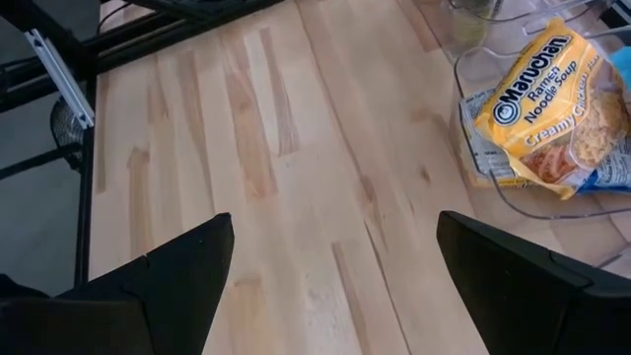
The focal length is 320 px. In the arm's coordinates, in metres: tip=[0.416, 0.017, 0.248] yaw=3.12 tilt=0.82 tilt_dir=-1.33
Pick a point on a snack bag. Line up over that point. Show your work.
Snack bag: pixel (553, 117)
Going straight down, the gripper lands at: (390, 291)
Gap right in the image ≈ 0.152 m
Gap up in the image ≈ 0.127 m
Image right, in the arm's axes = (cos(yaw), sin(yaw)) = (cos(3.12), sin(3.12)) = (-1.000, 0.022)
Image up, in the arm's axes = (-sin(yaw), cos(yaw)) = (-0.022, -1.000)
Move = gap right * image right + gap up * image up = 0.152 * (-1.000, 0.022) + 0.127 * (-0.022, -1.000) = (-0.155, -0.124) m
Target = tip + move = (0.416, 0.017) + (-0.155, -0.124) = (0.261, -0.107) m
Length of the move = sqrt((-0.155)^2 + (-0.124)^2) = 0.198 m
Lined up to begin with (within 0.02 m)? 0.198 >= 0.02, so no
